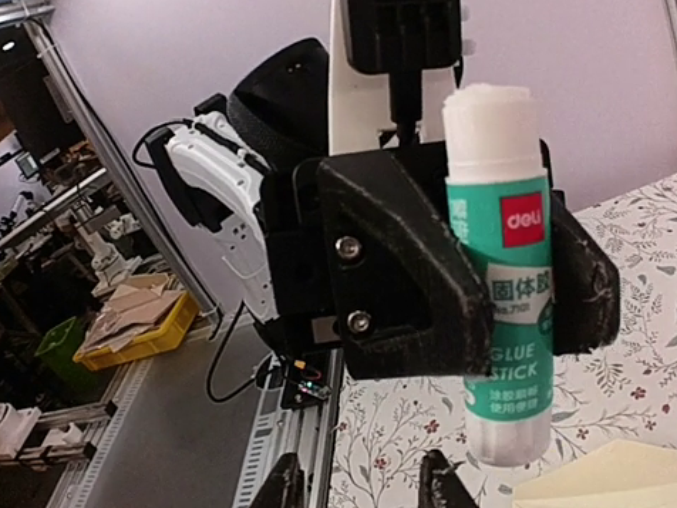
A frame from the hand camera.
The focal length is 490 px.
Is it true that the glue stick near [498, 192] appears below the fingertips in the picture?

no

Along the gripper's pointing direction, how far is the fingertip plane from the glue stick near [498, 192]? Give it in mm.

12

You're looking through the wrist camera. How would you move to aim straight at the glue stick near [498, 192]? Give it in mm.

right: 23, up: 57

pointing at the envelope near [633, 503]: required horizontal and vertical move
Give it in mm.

right: 264, down: 302

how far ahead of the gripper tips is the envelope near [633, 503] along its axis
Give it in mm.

142

